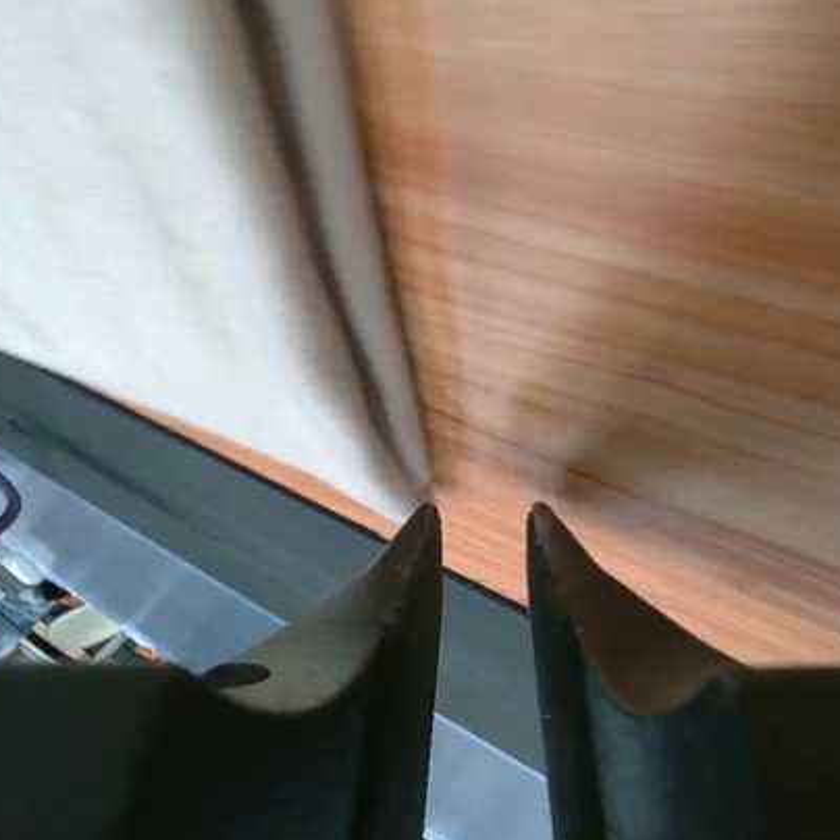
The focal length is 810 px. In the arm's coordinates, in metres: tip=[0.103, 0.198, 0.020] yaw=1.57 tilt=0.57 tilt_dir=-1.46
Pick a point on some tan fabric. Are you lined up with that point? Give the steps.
Tan fabric: at (65, 192)
Spot straight below the gripper: (513, 485)
Gap right in the image ≈ -0.090 m
Gap up in the image ≈ 0.039 m
Image right, in the arm's axes = (cos(yaw), sin(yaw)) = (cos(1.57), sin(1.57)) = (0.001, 1.000)
Image up, in the arm's axes = (-sin(yaw), cos(yaw)) = (-1.000, 0.001)
Move = gap right × image right + gap up × image up = -0.090 × (0.001, 1.000) + 0.039 × (-1.000, 0.001) = (-0.039, -0.090) m
Goal = tip + move = (0.103, 0.198) + (-0.039, -0.090) = (0.064, 0.108) m
Length of the move = √((-0.039)² + (-0.090)²) = 0.098 m
Lined up (within 0.02 m)? 0.098 ≥ 0.02, so no
